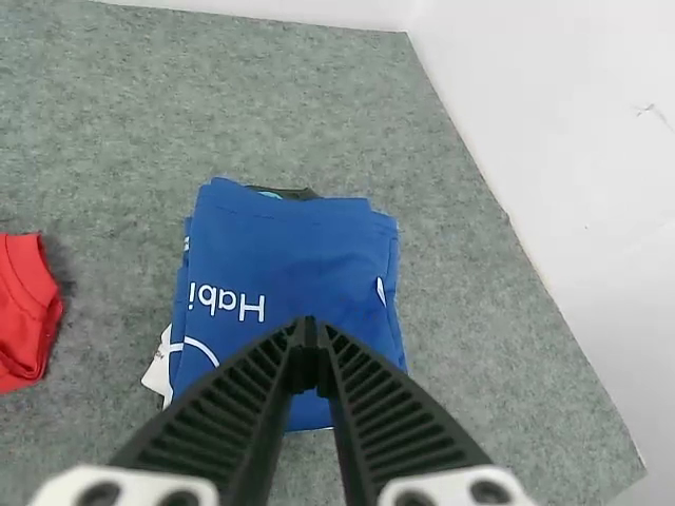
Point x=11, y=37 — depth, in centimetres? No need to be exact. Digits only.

41

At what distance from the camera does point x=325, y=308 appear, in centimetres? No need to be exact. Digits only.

34

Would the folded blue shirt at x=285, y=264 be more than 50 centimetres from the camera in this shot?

Nope.

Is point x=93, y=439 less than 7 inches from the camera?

Nope.

